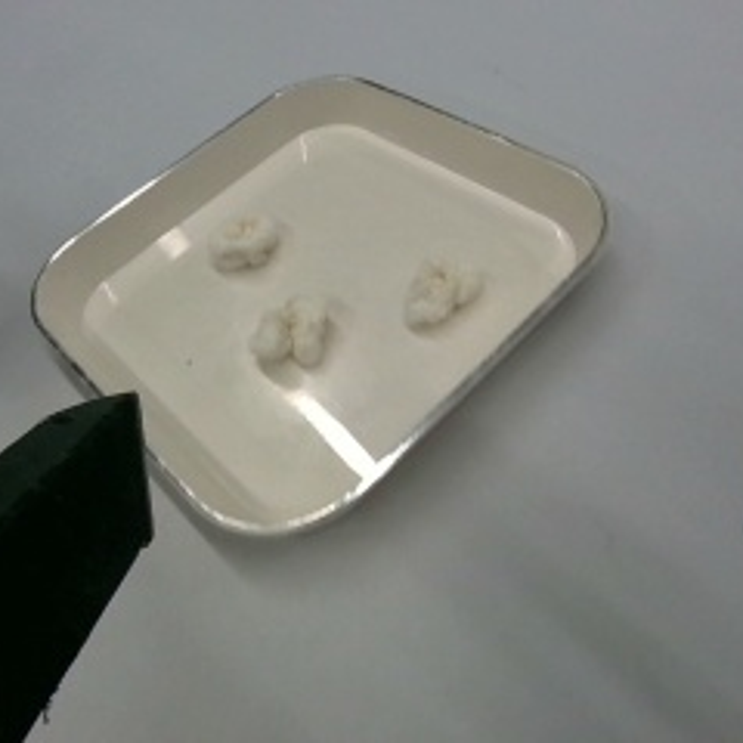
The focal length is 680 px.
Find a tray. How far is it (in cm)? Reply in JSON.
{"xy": [394, 193], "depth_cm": 24.3}
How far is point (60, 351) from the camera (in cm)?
20.7
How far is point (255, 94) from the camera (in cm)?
30.3
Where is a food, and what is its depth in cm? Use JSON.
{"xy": [444, 289], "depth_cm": 20.7}
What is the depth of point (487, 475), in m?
0.177
